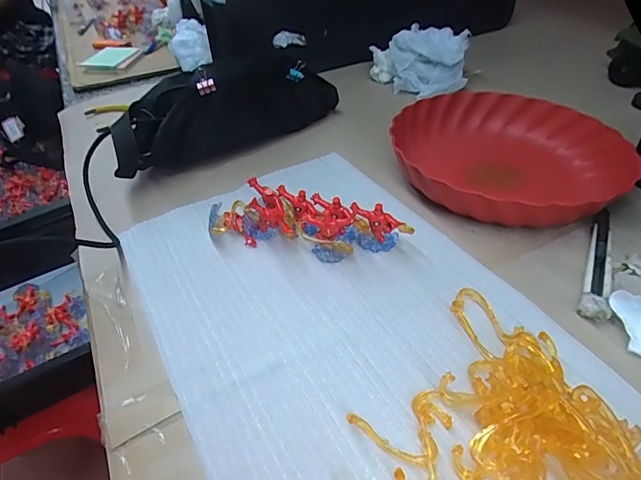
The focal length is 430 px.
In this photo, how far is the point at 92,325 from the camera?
365 millimetres

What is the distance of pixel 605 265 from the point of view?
0.38 m

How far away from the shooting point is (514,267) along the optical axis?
39.0 cm

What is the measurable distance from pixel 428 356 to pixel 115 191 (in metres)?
0.38

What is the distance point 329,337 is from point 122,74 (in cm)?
67.1

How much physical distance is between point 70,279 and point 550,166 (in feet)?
2.53

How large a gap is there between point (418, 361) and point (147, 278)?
0.25 meters

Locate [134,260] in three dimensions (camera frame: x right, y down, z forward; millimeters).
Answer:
(-183, 21, 415)

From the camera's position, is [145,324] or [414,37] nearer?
[145,324]

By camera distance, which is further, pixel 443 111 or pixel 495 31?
pixel 495 31

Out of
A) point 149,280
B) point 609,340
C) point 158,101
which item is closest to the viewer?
point 609,340

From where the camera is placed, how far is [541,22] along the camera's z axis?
98.3 cm

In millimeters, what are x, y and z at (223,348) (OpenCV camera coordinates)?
(-77, 86, 335)

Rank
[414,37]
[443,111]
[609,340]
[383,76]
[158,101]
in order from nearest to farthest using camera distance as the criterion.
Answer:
1. [609,340]
2. [158,101]
3. [443,111]
4. [414,37]
5. [383,76]

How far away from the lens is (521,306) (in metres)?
0.36

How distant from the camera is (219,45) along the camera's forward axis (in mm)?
727

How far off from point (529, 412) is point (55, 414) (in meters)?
0.63

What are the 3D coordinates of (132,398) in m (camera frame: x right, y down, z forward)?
(-0.141, 0.118, 0.314)

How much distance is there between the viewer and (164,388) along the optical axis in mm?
316

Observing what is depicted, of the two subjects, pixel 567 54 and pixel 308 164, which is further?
pixel 567 54

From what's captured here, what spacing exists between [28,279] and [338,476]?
0.69 m

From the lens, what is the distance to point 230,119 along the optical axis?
0.53 m

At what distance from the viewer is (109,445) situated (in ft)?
0.96
